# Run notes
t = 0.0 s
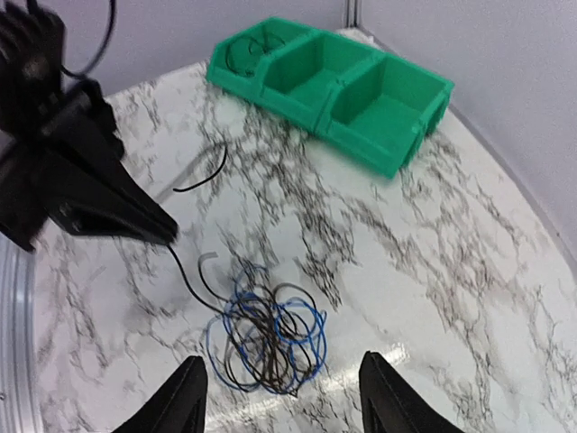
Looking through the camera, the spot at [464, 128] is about 42.8 cm away.
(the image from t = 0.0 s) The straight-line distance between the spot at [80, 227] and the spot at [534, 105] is 51.4 cm.
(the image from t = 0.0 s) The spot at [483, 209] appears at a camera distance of 34.8 cm.
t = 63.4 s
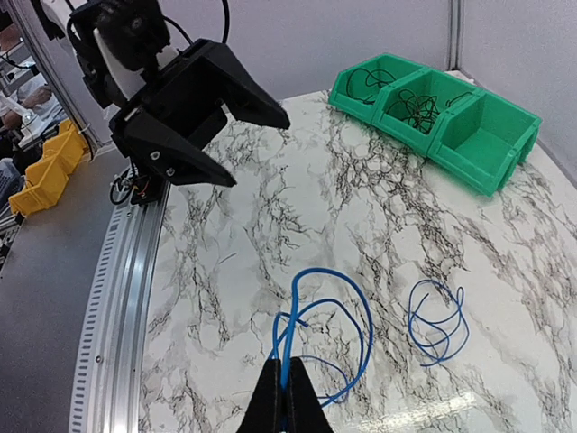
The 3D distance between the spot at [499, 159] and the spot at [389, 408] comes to 42.2 cm.
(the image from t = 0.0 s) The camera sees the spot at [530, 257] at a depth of 30.5 cm.
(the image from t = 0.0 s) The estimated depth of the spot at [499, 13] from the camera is 29.5 cm.
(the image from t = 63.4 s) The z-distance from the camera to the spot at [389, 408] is 25.8 cm.
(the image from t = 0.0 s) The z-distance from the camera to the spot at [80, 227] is 15.9 cm.
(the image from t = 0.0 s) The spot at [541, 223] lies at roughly 32.8 cm from the camera.
